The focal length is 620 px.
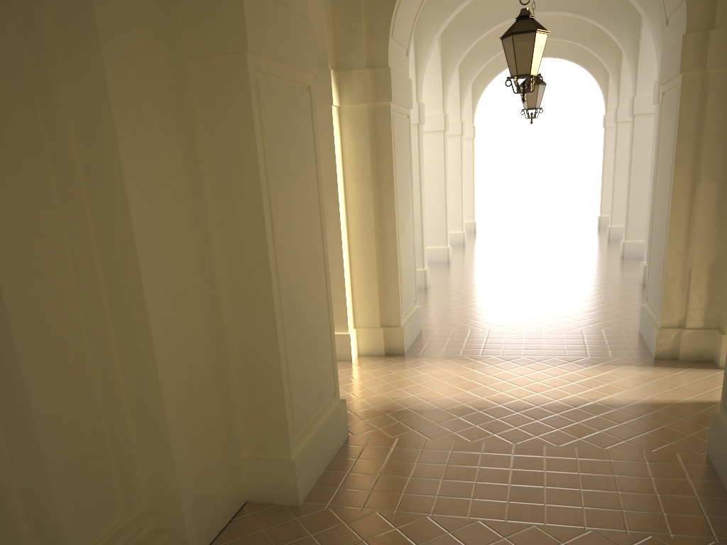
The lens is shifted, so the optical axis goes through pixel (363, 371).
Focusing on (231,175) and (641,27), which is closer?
(231,175)

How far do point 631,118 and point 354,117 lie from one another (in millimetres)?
10412

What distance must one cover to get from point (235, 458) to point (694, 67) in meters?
6.97

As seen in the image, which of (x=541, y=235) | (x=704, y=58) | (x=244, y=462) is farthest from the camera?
(x=541, y=235)

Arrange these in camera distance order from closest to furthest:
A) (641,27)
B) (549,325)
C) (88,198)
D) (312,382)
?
(88,198)
(312,382)
(549,325)
(641,27)

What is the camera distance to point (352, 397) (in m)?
7.88

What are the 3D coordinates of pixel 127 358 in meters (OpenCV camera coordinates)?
(-1.60, -0.09, 4.22)

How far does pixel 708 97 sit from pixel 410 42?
4263mm

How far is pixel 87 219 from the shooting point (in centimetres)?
393

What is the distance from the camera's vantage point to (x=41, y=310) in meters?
3.63

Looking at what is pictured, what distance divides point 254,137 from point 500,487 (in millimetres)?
3514

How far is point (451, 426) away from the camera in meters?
6.81

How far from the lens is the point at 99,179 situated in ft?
12.6

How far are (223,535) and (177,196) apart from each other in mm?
2650

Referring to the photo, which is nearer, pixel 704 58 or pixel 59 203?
pixel 59 203

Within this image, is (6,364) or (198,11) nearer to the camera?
(6,364)

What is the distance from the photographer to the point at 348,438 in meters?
6.69

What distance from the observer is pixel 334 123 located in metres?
8.37

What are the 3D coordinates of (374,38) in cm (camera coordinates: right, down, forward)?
(15, -442, 824)

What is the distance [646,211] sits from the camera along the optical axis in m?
16.2

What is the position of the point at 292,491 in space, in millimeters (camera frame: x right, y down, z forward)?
(-609, 1034, 5363)

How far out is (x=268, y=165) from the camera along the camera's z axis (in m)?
4.75

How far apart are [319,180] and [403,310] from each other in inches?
156
